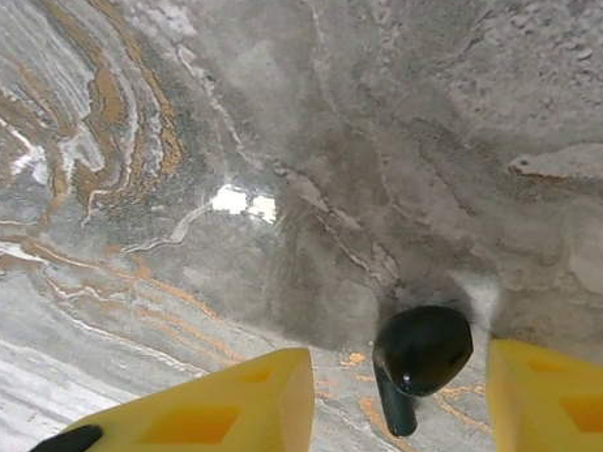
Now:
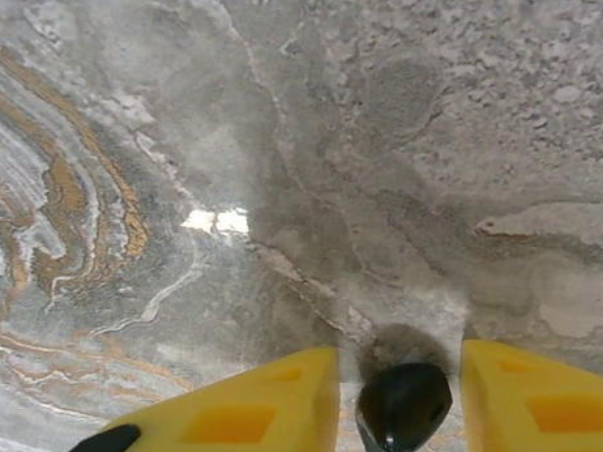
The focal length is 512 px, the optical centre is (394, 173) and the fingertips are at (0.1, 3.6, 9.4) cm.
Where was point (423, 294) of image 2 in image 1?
[449, 234]
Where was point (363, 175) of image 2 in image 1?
[397, 102]
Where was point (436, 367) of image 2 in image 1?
[458, 313]
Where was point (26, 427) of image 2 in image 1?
[58, 342]
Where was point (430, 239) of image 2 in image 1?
[460, 175]
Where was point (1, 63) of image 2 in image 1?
out of view
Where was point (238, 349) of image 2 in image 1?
[261, 279]
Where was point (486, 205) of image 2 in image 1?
[521, 142]
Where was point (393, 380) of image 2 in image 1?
[412, 322]
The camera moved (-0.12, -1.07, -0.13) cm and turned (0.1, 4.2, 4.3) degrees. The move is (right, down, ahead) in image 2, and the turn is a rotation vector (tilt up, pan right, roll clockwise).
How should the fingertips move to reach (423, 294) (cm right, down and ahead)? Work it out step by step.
In image 1: (449, 234)
Lens distortion: small
Without the rotation = (449, 234) rotated by (-0.1, -4.2, -4.3) degrees = (416, 232)
Shift in y = 232 − 294 = -62 px
Pixels from centre = 232 − 173 = 59 px
Depth = (focal length × move down − pixels from centre × move ahead) / shift = (512 × (-1.07) − 59 × (-0.13)) / (-62) = (-547.84 − (-7.67)) / (-62) = -540.17 / (-62) = 8.7 cm
Right of the camera = (x − centre x) × depth / focal length = (423 − 394) × 8.7 / 512 = 0.5 cm
Down from the camera = (y − centre y) × depth / focal length = (294 − 173) × 8.7 / 512 = 2.1 cm
Offset = (right, down, depth) − fingertips = (0.5, 2.1, 8.7) − (0.1, 3.6, 9.4) = (0.4, -1.5, -0.7) cm
Between the fingers? maybe
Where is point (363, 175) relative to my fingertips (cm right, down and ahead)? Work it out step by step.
In image 1: (397, 102)
Lens distortion: small
Without the rotation = (397, 102) rotated by (-0.1, -4.2, -4.3) degrees = (354, 104)
Shift in y = 104 − 175 = -71 px
Pixels from centre = 104 − 173 = -69 px
Depth = (focal length × move down − pixels from centre × move ahead) / shift = (512 × (-1.07) − (-69) × (-0.13)) / (-71) = (-547.84 − 8.97) / (-71) = -556.81 / (-71) = 7.8 cm
Right of the camera = (x − centre x) × depth / focal length = (363 − 394) × 7.8 / 512 = -0.5 cm
Down from the camera = (y − centre y) × depth / focal length = (175 − 173) × 7.8 / 512 = 0.0 cm
Offset = (right, down, depth) − fingertips = (-0.5, 0.0, 7.8) − (0.1, 3.6, 9.4) = (-0.6, -3.6, -1.6) cm
Between the fingers? no
